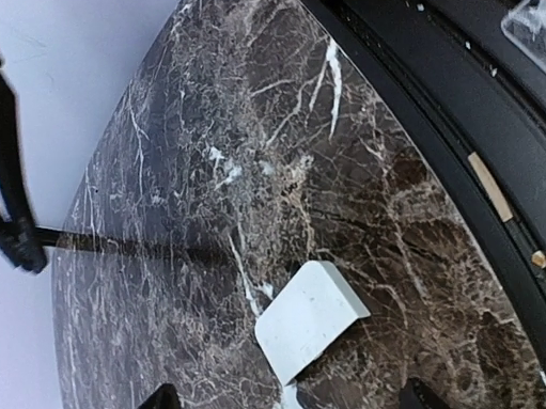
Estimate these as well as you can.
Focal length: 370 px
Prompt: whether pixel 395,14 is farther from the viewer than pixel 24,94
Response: no

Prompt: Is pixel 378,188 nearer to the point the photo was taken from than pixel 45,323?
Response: yes

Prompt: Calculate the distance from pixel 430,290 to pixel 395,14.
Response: approximately 12.7 centimeters

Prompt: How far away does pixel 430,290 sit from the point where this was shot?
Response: approximately 12.4 centimeters

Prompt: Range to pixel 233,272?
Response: approximately 21.1 centimeters

